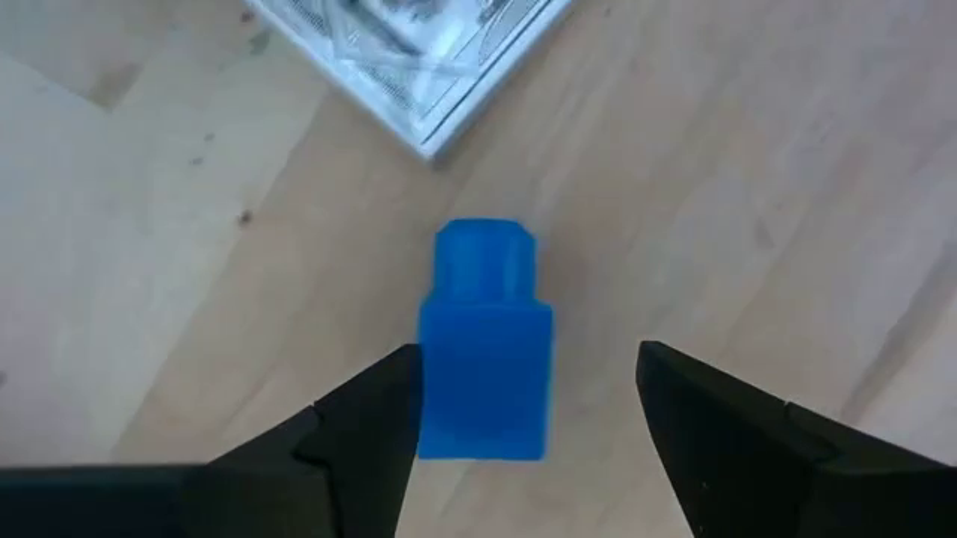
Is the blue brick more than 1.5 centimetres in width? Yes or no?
yes
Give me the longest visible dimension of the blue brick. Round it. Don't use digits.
six centimetres
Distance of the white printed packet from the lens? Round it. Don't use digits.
twelve centimetres
